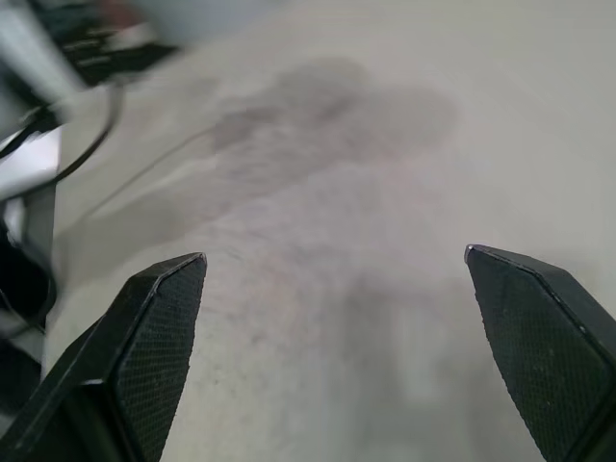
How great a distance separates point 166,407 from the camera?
0.244 feet

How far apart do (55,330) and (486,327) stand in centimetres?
26.2

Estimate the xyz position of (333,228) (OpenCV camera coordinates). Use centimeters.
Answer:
(1.8, 0.0, 24.1)

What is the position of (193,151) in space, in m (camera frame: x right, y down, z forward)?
(-0.098, -0.068, 0.334)

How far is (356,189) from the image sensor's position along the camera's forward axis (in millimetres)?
259

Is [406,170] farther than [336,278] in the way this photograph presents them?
Yes

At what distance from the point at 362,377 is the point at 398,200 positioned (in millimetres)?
118

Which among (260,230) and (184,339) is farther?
(260,230)

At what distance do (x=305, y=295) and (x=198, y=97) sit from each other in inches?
10.73

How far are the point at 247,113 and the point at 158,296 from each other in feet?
1.008

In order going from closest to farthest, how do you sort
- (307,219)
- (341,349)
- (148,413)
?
(148,413) → (341,349) → (307,219)

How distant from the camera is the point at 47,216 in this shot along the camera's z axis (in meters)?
0.317

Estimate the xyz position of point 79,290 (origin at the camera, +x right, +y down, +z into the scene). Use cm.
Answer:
(-15.9, 4.4, 26.3)

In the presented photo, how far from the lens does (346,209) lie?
249mm

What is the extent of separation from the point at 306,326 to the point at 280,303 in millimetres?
23

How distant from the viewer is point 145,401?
0.065 meters

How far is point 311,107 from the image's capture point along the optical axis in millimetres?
335

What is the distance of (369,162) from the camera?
10.74 inches

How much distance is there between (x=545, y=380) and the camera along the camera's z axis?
6.9cm

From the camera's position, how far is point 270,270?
231 mm

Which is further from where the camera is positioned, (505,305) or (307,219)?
(307,219)

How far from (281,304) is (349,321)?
0.041m

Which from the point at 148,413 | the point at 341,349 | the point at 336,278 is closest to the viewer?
the point at 148,413
